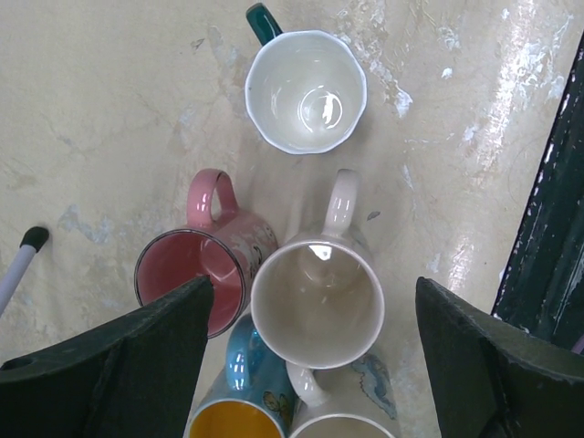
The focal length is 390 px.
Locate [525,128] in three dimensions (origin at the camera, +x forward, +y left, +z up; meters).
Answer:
(0.343, -0.217, 0.085)

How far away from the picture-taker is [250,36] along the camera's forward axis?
1.238 feet

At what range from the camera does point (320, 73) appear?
0.365 metres

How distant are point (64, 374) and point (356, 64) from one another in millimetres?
242

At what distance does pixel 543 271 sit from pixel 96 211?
1.516 ft

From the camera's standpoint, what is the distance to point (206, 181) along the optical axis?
303 mm

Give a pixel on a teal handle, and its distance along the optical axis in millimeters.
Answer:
(263,24), 278 millimeters

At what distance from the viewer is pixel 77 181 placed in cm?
43.6

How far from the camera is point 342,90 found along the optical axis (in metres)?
0.366

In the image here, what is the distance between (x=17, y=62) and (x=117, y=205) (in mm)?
171

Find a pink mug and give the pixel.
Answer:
(188, 273)

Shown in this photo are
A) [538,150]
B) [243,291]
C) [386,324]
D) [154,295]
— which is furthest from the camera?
[386,324]

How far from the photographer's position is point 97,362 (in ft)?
0.263

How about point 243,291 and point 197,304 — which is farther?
point 243,291

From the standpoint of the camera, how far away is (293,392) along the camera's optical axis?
0.362 m

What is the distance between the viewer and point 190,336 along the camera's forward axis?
0.128 metres

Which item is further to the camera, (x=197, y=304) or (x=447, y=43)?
(x=447, y=43)

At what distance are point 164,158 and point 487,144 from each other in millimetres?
318

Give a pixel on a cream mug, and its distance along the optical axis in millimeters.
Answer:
(317, 306), 341 millimeters

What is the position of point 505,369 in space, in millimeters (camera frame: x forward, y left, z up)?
(70, -41, -28)
